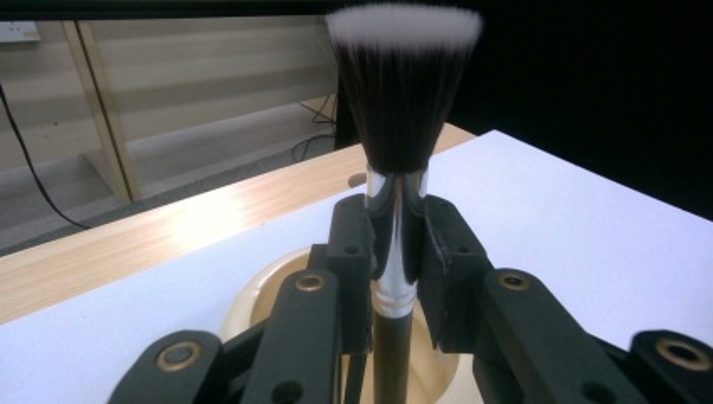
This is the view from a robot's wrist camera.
Camera-to-makeup brush at pixel x=396, y=201 range? Use a full sentence. The makeup brush at pixel x=396, y=201 lies at roughly 8.5 cm from the camera.
Compute the depth of pixel x=372, y=37 in camera coordinates. Tell me briefly. From the lens, pixel x=372, y=37 is about 7.0 cm away.
Tell me how far into the scene pixel x=125, y=142 sits, measured from the camera. Tell me briefly. Looking through the camera, pixel x=125, y=142 is about 124.5 cm away.
Which one's further back, pixel x=486, y=182 or pixel x=301, y=216? Use a full sentence. When pixel x=486, y=182 and pixel x=301, y=216 are compared by camera distance, the farther is pixel x=486, y=182.
Compute the norm of the vector from pixel x=51, y=352 to the makeup brush at pixel x=396, y=201. Use a full sentence. The distance from pixel x=51, y=352 to the makeup brush at pixel x=396, y=201 is 23.9 cm.
How far does the camera sit from pixel x=69, y=58? Tell me briefly. The distance between the lens and pixel x=69, y=58 is 102.3 cm.
please estimate depth for pixel x=372, y=86
Use a full sentence. From the look of it, pixel x=372, y=86 is 7.4 cm from the camera.
In this picture, how far from the camera is pixel x=51, y=352? Tell me briefly. Pixel x=51, y=352 sits 20.9 cm from the camera.
